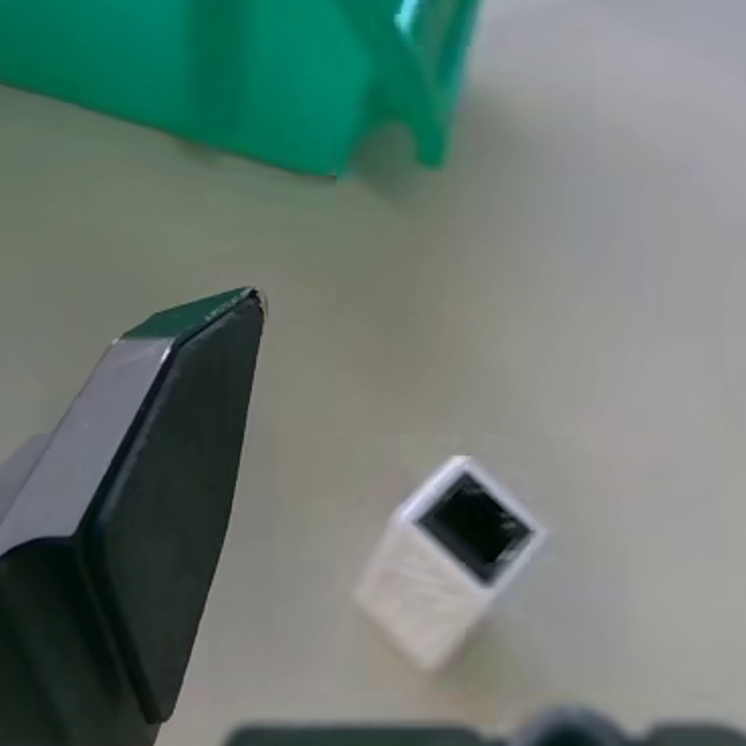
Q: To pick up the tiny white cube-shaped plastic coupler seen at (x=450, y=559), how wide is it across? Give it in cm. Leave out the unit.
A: 2
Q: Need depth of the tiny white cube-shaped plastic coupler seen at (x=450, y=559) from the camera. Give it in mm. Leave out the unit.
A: 122
